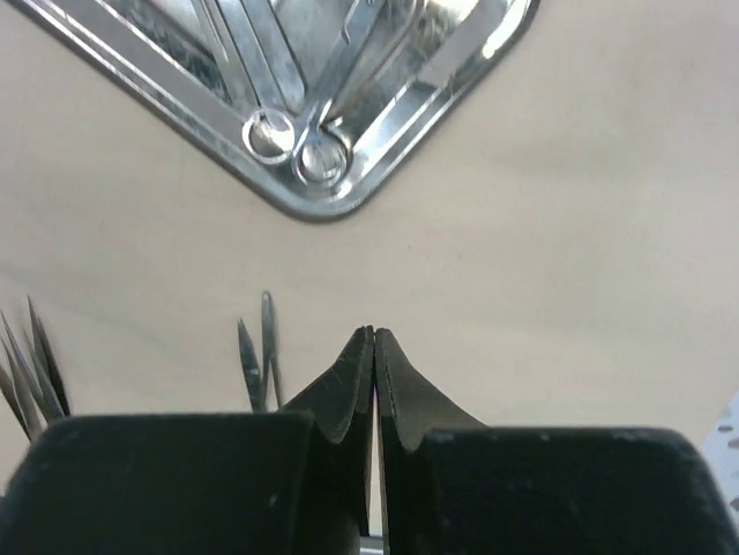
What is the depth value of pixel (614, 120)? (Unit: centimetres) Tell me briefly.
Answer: Roughly 21.4 centimetres.
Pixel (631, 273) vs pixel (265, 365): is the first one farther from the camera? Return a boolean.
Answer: false
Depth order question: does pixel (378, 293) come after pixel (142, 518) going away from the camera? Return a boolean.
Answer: true
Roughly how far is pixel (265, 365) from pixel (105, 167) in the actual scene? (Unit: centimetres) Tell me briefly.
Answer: I get 14.8 centimetres.
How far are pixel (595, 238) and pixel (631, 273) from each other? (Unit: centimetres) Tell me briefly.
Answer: Approximately 3.2 centimetres.
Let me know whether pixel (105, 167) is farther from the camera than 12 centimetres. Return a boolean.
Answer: true
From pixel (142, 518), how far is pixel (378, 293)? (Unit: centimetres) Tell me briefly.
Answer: About 23.9 centimetres, straight-line.
